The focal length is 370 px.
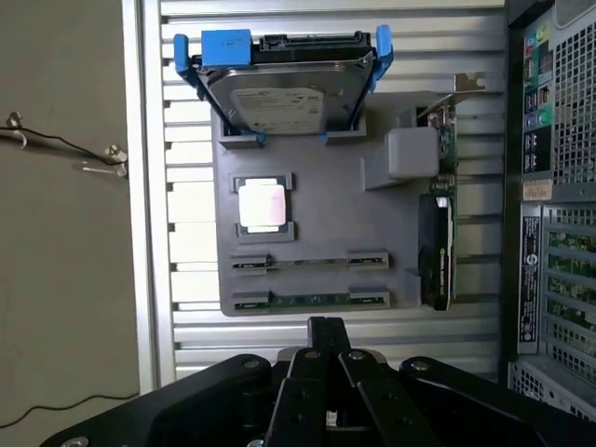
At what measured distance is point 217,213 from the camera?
1.159ft

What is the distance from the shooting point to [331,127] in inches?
12.58

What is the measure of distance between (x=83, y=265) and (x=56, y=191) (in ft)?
0.86

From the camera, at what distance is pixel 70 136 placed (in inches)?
47.25

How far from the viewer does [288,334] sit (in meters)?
0.36

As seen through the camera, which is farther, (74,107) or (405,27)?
(74,107)

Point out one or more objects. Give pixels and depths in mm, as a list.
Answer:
- ram (307, 300): 344 mm
- gray holder (327, 233): 351 mm

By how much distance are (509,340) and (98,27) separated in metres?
1.41

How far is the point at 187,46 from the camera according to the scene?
7.47 inches

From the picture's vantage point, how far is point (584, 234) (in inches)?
11.38

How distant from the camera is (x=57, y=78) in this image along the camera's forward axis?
1193 millimetres

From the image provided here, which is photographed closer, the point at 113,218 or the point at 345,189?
the point at 345,189

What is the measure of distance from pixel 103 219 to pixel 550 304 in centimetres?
122.5

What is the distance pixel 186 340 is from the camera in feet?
1.21

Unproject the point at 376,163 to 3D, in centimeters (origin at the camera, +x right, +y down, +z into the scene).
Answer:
(6.1, -5.0, 28.2)

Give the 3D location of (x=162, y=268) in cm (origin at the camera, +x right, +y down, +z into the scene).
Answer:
(-13.4, 4.1, 36.5)

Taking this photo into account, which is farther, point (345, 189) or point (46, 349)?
point (46, 349)

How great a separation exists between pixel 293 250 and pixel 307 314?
0.07 meters
